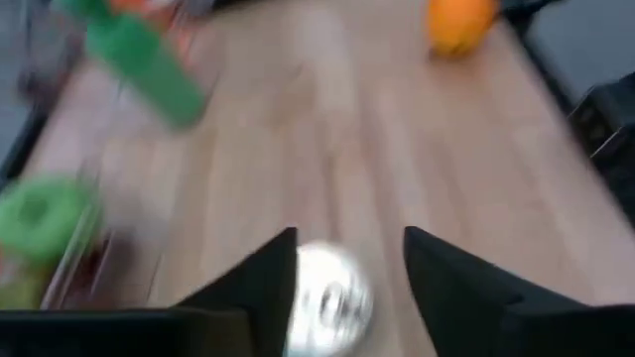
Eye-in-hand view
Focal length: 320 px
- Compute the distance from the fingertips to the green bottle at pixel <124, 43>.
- 371 mm
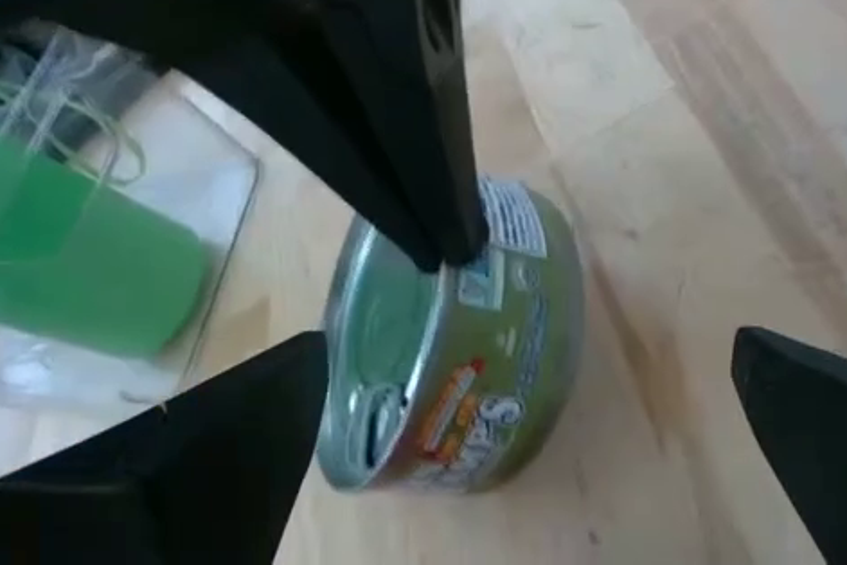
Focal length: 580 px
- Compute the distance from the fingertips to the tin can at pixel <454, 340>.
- 16 mm
